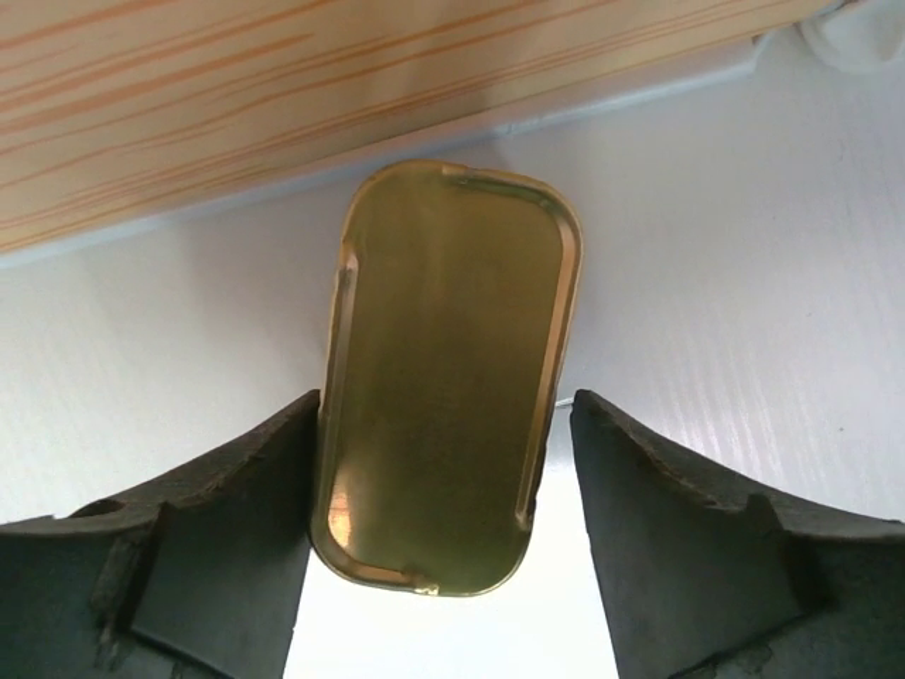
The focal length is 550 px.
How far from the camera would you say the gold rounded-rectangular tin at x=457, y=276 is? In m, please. 0.114
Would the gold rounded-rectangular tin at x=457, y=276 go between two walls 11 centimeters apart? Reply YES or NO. YES
